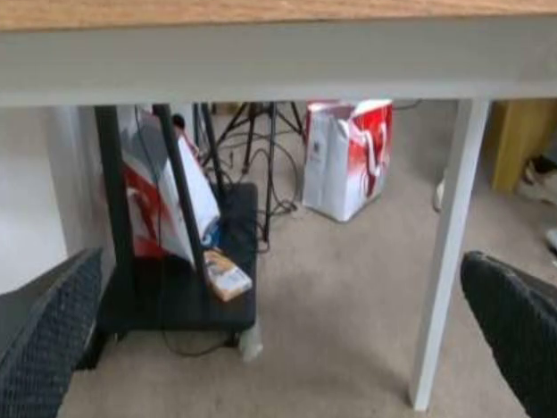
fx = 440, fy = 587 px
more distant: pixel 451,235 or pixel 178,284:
Pixel 178,284
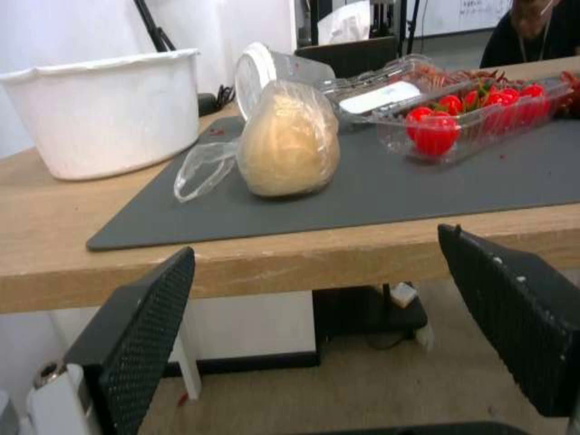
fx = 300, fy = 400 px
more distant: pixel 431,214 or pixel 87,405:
Pixel 431,214
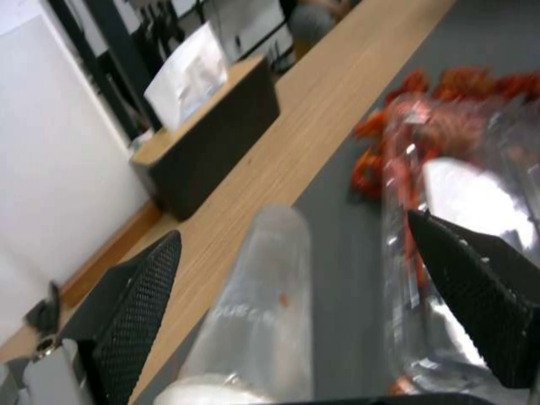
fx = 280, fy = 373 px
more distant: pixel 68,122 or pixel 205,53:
Pixel 205,53
